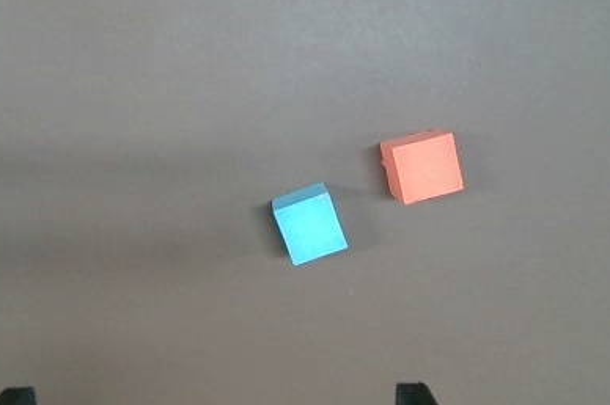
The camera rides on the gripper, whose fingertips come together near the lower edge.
Question: What distance along the pointing axis separates the jaws from the blue block at (305,212)?
A: 72.3 centimetres
B: 44.4 centimetres
Answer: B

Question: In this picture, the blue block at (305,212) is left of the gripper or right?
A: right
B: left
Answer: A

